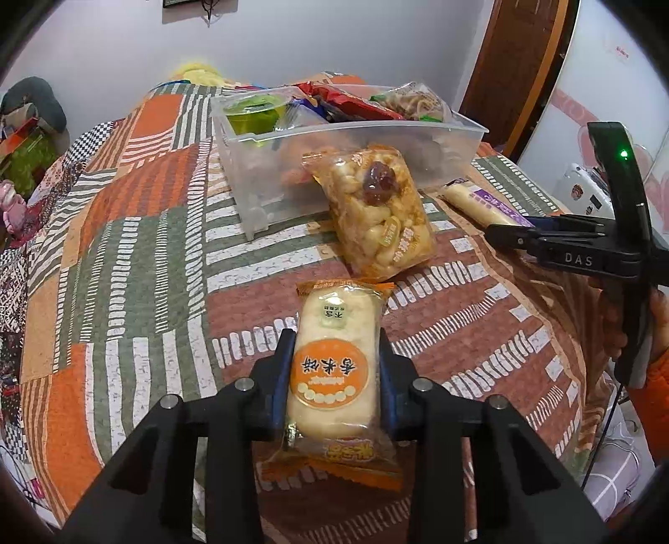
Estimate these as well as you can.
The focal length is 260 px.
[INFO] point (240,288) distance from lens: 15cm
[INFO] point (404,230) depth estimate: 14cm
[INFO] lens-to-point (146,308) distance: 14cm
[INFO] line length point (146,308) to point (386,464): 17cm
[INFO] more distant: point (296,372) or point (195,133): point (195,133)
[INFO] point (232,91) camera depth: 58cm
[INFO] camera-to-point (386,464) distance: 7cm
